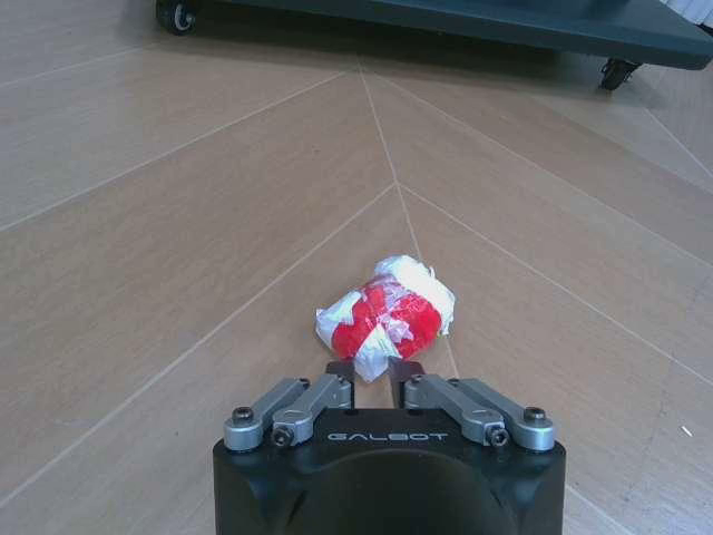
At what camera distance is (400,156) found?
39.3cm

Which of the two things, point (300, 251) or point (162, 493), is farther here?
point (300, 251)

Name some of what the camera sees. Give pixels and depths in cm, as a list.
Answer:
- red-and-white wrapper wad (387, 318): 23.1 cm

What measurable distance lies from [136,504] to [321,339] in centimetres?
12.1

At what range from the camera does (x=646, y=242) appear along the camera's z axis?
1.279 feet

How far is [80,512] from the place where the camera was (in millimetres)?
185

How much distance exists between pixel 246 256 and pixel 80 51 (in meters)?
0.285

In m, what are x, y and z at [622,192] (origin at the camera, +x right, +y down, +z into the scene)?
(0.273, -0.080, 0.435)

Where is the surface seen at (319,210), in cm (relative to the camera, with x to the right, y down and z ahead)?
(-2.4, -4.6, 32.8)

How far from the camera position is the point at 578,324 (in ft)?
1.014

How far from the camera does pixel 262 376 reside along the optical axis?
9.41 inches

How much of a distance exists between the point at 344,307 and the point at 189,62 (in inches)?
12.79

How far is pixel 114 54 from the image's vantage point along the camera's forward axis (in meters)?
0.405

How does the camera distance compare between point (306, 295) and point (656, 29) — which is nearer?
point (306, 295)

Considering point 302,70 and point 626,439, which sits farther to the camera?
point 302,70

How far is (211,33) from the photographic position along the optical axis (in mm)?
462

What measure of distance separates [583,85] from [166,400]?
63.6cm

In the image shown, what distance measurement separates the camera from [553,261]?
34.6 centimetres
